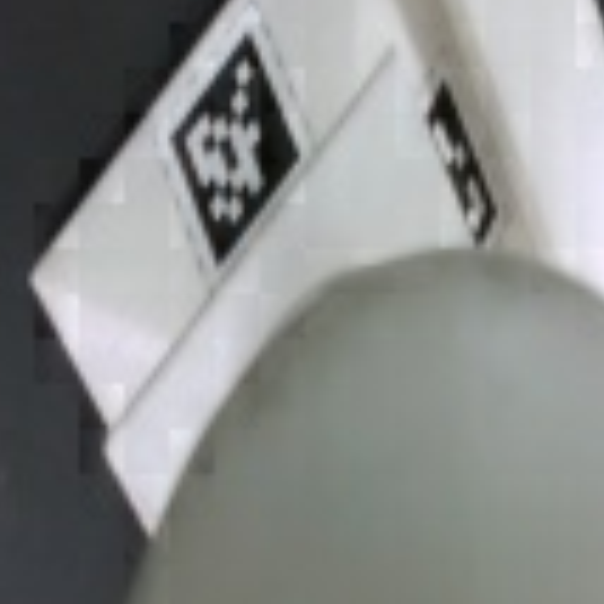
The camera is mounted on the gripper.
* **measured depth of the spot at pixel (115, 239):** 19 centimetres
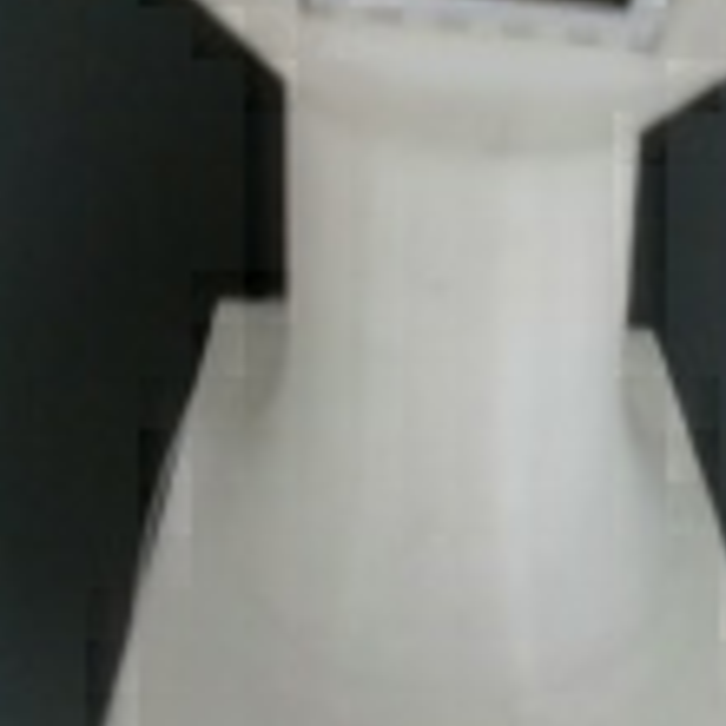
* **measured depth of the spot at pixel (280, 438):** 9 centimetres
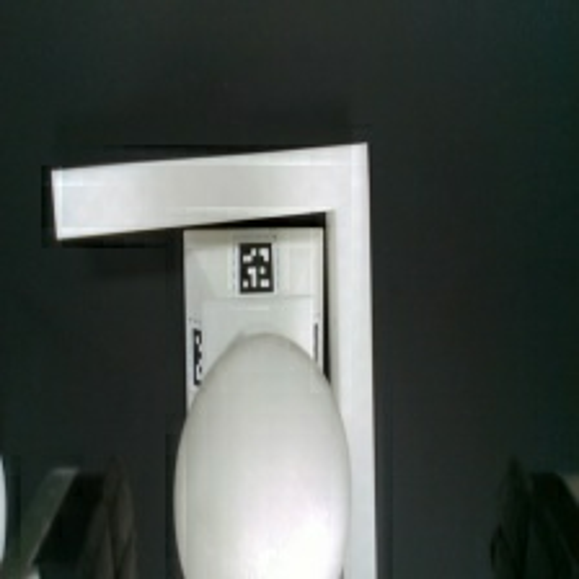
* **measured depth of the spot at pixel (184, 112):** 25 centimetres
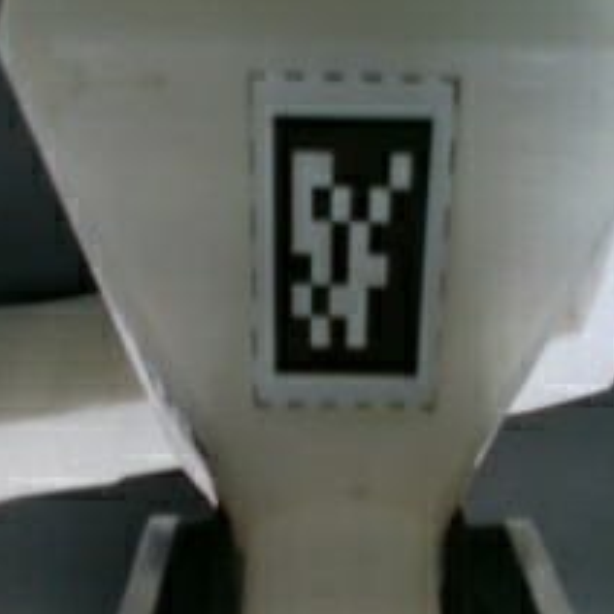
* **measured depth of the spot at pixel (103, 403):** 15 centimetres
